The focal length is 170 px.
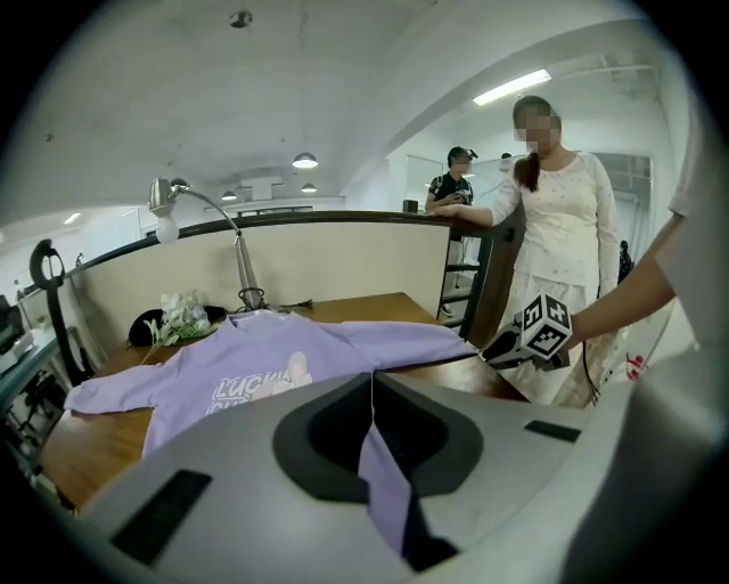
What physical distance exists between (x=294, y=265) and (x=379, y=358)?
1.201 ft

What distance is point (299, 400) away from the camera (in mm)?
65

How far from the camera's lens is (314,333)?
1.161 ft

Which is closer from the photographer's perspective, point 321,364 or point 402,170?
point 321,364

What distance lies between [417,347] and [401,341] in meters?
0.035

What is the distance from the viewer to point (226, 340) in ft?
0.966

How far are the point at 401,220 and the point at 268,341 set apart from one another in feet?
1.710

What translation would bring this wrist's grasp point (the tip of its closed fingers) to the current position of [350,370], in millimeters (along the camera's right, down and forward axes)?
(-40, 87, 170)

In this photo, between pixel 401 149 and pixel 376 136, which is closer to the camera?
pixel 376 136

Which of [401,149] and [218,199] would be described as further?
[218,199]

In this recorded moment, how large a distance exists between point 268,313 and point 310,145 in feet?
15.649

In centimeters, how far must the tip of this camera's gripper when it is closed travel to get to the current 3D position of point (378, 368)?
20.3

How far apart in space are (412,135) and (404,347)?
2.590 meters

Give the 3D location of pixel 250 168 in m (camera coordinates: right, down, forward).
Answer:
(-3.367, -3.431, 3.695)

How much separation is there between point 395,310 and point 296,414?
46.5cm

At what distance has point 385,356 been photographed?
0.309 metres

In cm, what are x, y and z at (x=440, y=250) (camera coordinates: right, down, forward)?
(27.6, -15.0, 62.9)

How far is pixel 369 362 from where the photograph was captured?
11.74 inches

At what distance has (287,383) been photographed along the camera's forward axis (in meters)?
0.250

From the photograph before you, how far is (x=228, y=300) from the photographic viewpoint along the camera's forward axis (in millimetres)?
453

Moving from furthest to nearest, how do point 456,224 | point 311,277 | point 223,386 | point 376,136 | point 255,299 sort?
point 376,136 > point 456,224 > point 311,277 > point 255,299 > point 223,386

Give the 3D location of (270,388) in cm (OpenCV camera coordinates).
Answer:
(-16.4, 16.6, 24.0)

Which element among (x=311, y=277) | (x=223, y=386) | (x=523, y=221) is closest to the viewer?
(x=223, y=386)

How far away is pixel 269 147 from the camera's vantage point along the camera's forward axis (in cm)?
307.8

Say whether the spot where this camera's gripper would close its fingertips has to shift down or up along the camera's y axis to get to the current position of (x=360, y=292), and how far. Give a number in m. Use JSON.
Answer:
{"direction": "up", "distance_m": 0.042}

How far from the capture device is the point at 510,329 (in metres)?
0.303

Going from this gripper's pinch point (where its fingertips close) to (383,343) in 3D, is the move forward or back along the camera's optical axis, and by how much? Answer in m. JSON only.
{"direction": "forward", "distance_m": 0.230}
